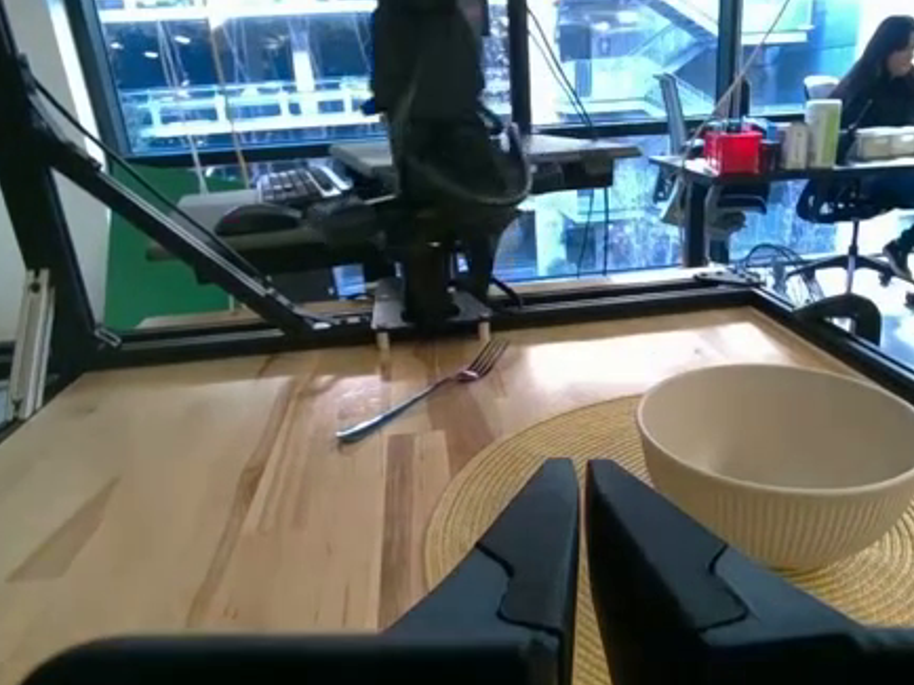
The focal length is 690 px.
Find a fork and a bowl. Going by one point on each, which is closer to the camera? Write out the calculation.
Fork: pixel (493, 353), depth ≈ 68.1 cm
Bowl: pixel (788, 449), depth ≈ 42.0 cm
Comparison: 42.0 < 68.1
Closer: bowl
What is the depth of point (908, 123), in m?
2.96
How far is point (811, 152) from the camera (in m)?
2.29
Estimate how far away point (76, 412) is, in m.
0.60
